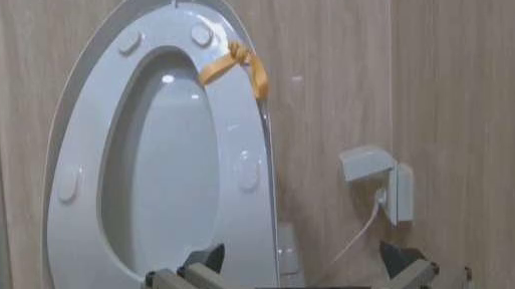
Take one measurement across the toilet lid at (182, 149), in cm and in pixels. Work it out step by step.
Real size ≈ 35.3 cm
Opposite edges: (48, 161), (269, 142)
Size in pixels = √((269 − 48)² + (161 − 142)²) = 222 px
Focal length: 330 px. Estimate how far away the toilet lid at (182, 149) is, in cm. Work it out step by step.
Depth = focal length × real size / size in pixels = 330 × 35.3 / 222 = 52.5 cm
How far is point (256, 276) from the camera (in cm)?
48.2
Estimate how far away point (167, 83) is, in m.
0.563
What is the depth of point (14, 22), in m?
0.807
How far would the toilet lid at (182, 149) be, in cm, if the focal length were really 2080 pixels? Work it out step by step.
Depth = focal length × real size / size in pixels = 2080 × 35.3 / 222 = 330.7 cm
